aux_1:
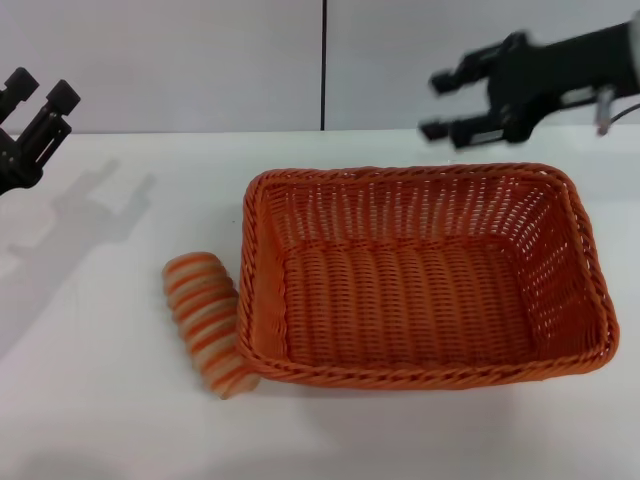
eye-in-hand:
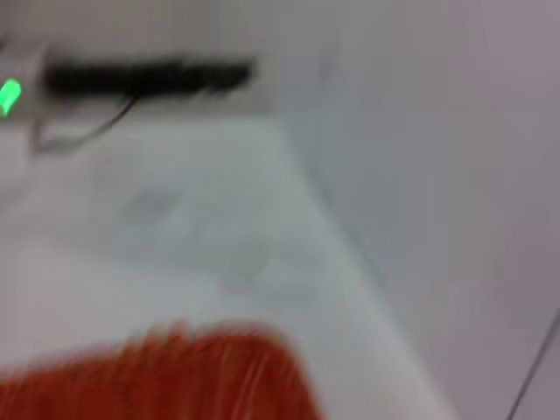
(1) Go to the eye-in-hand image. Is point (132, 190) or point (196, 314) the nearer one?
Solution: Point (196, 314).
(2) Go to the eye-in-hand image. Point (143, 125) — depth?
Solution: Point (143, 125) sits about 80.9 cm away.
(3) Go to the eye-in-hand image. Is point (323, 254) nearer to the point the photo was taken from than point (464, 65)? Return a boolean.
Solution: False
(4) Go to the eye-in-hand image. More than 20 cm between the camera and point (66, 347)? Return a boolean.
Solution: True
